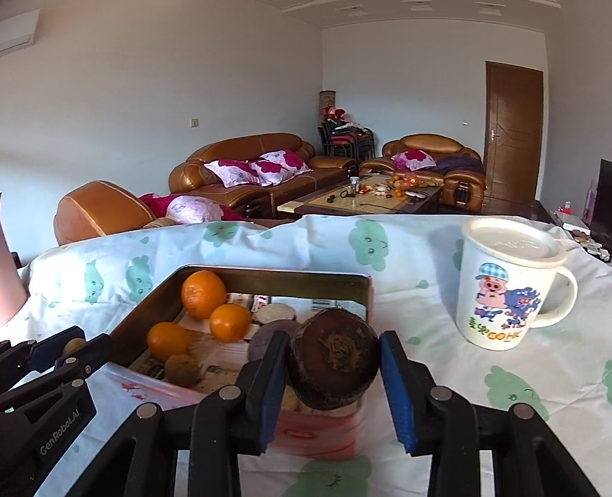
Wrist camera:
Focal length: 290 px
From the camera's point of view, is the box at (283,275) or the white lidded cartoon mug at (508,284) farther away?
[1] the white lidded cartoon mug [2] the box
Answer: [2]
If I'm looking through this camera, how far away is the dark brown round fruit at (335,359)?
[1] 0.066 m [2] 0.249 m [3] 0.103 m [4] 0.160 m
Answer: [3]
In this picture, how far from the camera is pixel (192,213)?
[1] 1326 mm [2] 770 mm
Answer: [1]
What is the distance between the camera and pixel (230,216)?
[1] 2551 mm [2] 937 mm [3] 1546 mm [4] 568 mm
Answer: [3]
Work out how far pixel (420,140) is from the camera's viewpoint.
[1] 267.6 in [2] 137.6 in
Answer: [2]
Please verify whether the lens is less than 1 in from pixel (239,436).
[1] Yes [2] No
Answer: [2]
